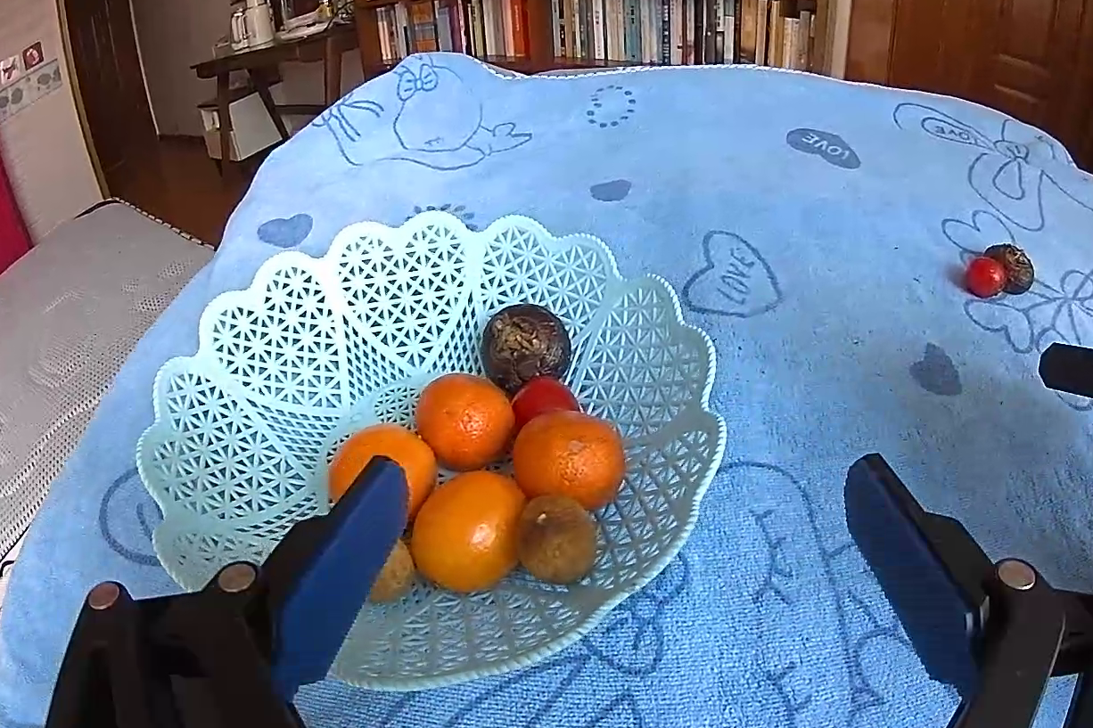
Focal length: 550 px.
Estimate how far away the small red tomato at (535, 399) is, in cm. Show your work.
Actual size ≈ 2.3 cm
Edges: (513, 407), (569, 389)
Size in pixels = √((569 - 513)² + (407 - 389)²) = 59 px
Distance from the camera = focal length · actual size / size in pixels = 550 · 2.3 / 59 = 21.4 cm
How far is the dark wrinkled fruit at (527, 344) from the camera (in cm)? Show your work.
Actual size ≈ 3.9 cm
Edges: (482, 360), (566, 331)
Size in pixels = √((566 - 482)² + (360 - 331)²) = 89 px
Distance from the camera = focal length · actual size / size in pixels = 550 · 3.9 / 89 = 24.1 cm
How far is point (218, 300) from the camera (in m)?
0.193
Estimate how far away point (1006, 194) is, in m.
0.405
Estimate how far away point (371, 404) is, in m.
0.231
